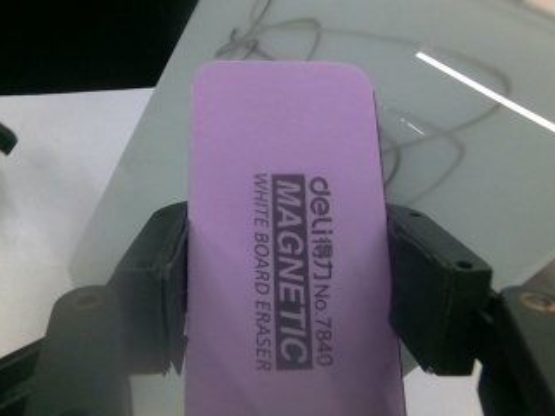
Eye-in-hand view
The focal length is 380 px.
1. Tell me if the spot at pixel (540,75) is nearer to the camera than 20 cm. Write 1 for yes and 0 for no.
1
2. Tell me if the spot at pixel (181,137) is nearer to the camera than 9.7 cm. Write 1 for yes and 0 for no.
0
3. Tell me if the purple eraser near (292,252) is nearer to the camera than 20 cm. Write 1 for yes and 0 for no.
1
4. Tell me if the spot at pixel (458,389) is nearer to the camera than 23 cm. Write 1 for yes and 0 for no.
0
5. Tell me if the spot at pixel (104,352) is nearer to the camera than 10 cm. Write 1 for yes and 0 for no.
1
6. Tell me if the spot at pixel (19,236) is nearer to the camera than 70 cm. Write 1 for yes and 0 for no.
1
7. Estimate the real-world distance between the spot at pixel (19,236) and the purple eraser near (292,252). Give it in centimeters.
32.4
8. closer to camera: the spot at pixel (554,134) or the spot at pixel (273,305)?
spot at pixel (273,305)
